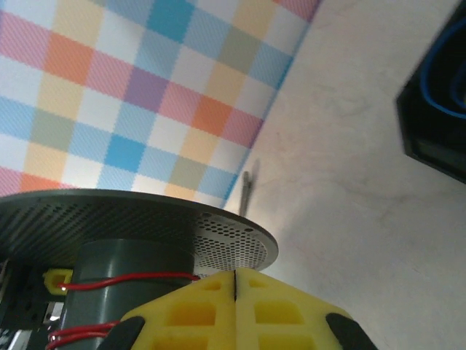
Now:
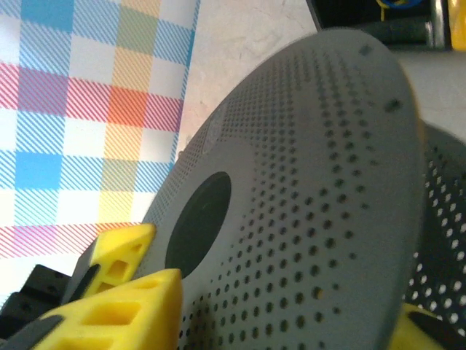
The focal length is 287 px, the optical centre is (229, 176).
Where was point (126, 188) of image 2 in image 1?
[190, 186]
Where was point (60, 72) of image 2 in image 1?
[164, 76]
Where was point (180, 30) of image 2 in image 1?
[279, 55]
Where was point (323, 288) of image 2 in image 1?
on the gripper
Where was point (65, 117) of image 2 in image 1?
[157, 113]
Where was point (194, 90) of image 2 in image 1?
[275, 118]
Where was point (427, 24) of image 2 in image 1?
out of view
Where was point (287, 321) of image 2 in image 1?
on the gripper
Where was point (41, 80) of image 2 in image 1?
[147, 80]
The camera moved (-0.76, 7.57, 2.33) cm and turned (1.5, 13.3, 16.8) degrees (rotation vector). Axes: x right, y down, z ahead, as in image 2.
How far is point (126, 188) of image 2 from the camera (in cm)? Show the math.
Same point in image 1: (190, 186)
Lens distortion: small
Corrected for the turn = (190, 186) rotated by (-1.5, -13.3, -16.8) degrees = (126, 216)
Parallax in y = 216 − 188 = 28 px
Pixels from centre = 216 − 176 = 40 px
Depth = (focal length × move down − pixels from centre × move ahead) ÷ parallax = (287 × 7.57 − 40 × 2.33) ÷ 28 = (2172.59 − 93.2) ÷ 28 = 2079.39 ÷ 28 = 74.3 cm
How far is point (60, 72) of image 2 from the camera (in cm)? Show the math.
Same point in image 1: (164, 76)
Lens distortion: small
Corrected for the turn = (164, 76) rotated by (-1.5, -13.3, -16.8) degrees = (62, 110)
Parallax in y = 110 − 72 = 38 px
Pixels from centre = 110 − 176 = -66 px
Depth = (focal length × move down − pixels from centre × move ahead) ÷ parallax = (287 × 7.57 − (-66) × 2.33) ÷ 38 = (2172.59 − (-153.78)) ÷ 38 = 2326.37 ÷ 38 = 61.2 cm
